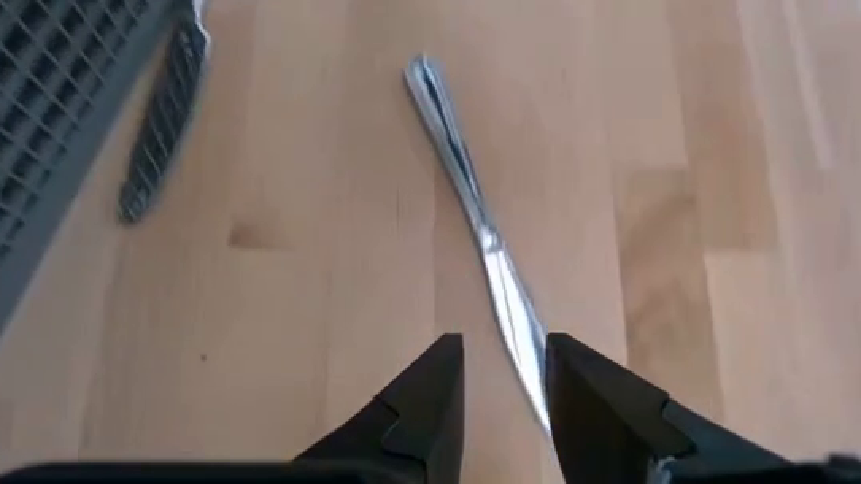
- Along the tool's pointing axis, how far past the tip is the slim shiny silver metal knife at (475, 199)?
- 0.158 metres
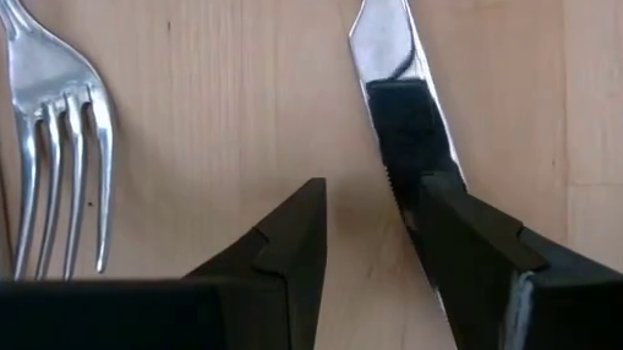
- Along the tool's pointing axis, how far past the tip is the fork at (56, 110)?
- 0.013 metres
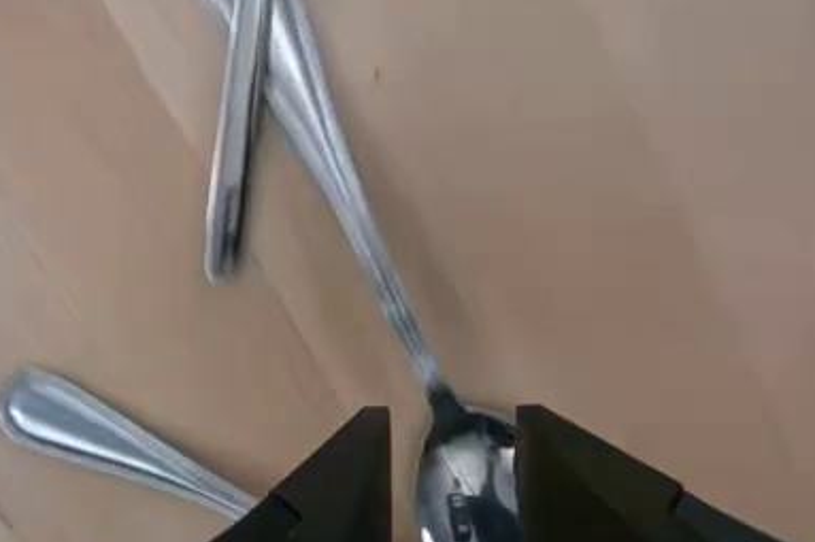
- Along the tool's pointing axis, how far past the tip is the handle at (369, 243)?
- 0.068 metres
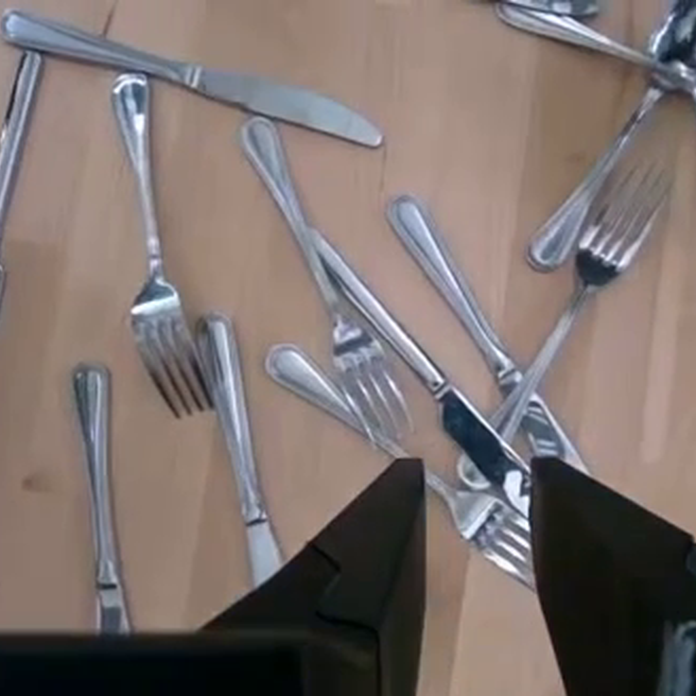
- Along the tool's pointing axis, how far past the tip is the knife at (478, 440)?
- 0.231 metres
